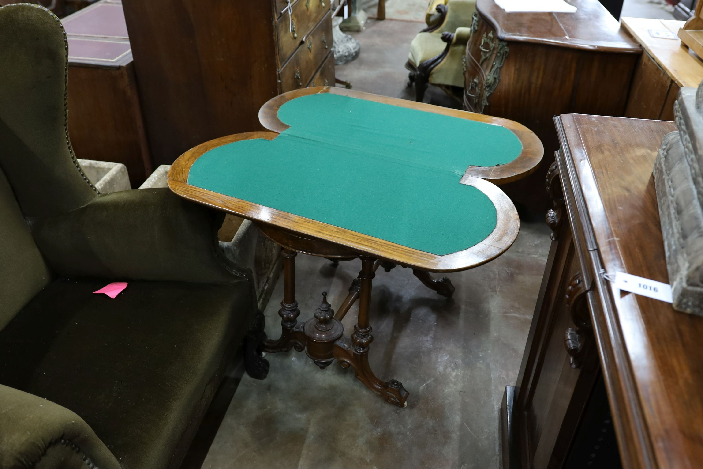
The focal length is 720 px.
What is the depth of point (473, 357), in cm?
213.0
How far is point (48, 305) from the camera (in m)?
1.66
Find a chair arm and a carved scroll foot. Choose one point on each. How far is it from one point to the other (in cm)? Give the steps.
Chair arm: pixel (137, 238), depth ≈ 168.8 cm
Carved scroll foot: pixel (367, 374), depth ≈ 196.7 cm
Gap across the image ≈ 66.0 cm
Depth gap = 196.7 - 168.8 = 27.9 cm
Total distance = √(gap across the image² + depth gap²) = √(66.0² + 27.9²) = 71.7 cm
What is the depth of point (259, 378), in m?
2.04
